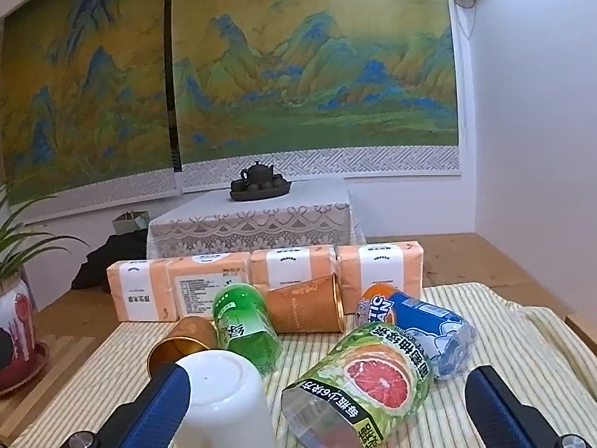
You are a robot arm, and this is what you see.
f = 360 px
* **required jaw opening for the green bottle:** 0.06 metres
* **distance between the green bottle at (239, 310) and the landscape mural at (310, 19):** 1.71 metres
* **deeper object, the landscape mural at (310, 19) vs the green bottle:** the landscape mural
